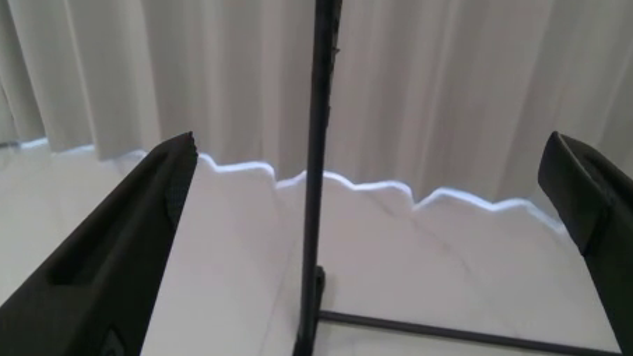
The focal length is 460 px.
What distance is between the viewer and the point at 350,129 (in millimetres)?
1313

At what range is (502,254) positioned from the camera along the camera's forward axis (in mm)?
1190

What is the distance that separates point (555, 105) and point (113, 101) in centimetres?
124.3

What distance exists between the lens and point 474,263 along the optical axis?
45.40 inches

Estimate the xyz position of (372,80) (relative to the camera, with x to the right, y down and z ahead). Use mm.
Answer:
(153, -264, 1216)

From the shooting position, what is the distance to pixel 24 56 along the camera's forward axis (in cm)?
127.8

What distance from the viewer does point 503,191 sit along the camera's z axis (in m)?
1.333

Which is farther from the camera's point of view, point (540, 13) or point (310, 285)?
point (540, 13)

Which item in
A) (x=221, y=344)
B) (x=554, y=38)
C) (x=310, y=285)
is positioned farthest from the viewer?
(x=554, y=38)

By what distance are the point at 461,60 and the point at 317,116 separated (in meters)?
0.712

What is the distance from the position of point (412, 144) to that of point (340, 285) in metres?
0.469

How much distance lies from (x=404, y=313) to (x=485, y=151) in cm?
54.9

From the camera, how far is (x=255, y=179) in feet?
4.496

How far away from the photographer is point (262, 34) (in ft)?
3.987

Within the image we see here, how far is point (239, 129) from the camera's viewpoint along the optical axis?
1.378 metres

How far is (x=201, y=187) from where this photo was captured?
1319 mm

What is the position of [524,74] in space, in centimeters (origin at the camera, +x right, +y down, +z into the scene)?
(53.7, -26.6, 113.7)

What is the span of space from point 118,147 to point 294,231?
0.629 metres

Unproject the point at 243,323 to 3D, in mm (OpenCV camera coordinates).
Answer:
(-149, 301, 958)

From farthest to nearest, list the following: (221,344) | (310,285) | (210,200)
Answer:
(210,200) > (221,344) > (310,285)

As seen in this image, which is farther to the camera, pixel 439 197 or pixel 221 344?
pixel 439 197

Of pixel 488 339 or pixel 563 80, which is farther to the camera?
pixel 563 80

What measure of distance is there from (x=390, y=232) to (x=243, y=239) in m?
0.393
